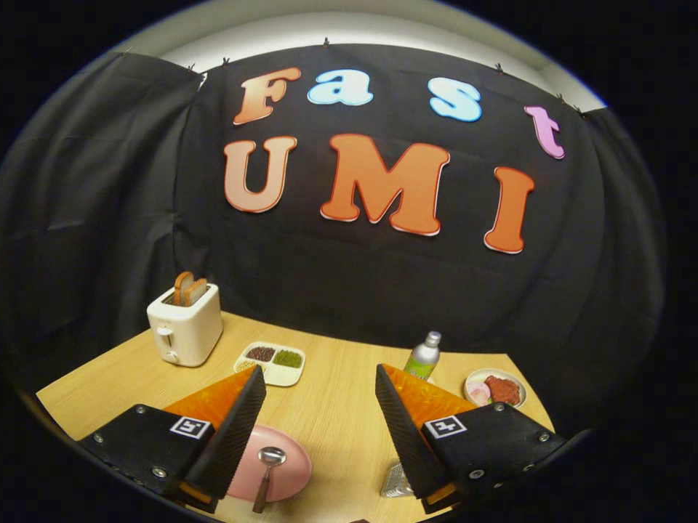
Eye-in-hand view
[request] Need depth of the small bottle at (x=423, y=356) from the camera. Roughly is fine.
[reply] around 0.41 m
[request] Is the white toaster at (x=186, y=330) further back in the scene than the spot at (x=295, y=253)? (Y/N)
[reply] N
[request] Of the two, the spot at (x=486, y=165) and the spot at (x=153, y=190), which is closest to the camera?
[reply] the spot at (x=486, y=165)
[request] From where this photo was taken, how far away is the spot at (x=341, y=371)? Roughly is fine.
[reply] around 0.53 m
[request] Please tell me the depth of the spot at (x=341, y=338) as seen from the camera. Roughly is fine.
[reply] around 0.80 m
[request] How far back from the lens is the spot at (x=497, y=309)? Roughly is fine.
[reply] around 0.67 m
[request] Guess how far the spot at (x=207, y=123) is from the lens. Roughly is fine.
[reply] around 0.68 m
